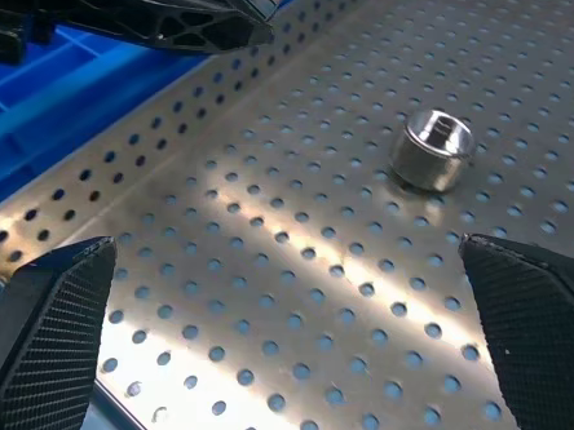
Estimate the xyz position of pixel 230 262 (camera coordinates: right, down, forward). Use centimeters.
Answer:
(-2.7, 2.2, 23.7)

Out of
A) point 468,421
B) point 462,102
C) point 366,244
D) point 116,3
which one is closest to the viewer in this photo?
point 116,3

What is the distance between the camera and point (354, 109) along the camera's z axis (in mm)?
311

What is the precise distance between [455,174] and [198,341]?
0.15m

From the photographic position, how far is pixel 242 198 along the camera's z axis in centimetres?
26.2

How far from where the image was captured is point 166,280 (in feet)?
0.76

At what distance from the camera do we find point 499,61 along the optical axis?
34.7 centimetres

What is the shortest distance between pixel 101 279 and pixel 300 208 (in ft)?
0.57

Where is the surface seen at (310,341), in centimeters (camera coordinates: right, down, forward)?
(0.9, 5.2, 21.5)

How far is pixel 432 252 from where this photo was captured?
248mm

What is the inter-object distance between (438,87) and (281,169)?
125mm

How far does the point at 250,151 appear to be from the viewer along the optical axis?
0.932 feet

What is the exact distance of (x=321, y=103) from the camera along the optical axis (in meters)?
0.31

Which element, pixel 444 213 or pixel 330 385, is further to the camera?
pixel 444 213

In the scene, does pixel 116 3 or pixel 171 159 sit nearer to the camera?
pixel 116 3

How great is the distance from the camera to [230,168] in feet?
0.90

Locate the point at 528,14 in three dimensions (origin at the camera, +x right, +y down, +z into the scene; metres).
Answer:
(0.172, -0.145, 0.380)

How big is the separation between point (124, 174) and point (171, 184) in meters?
0.03

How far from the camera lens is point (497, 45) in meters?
0.36

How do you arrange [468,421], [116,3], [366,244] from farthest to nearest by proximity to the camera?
[366,244]
[468,421]
[116,3]

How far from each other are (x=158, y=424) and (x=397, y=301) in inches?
4.40

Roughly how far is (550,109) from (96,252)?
302mm
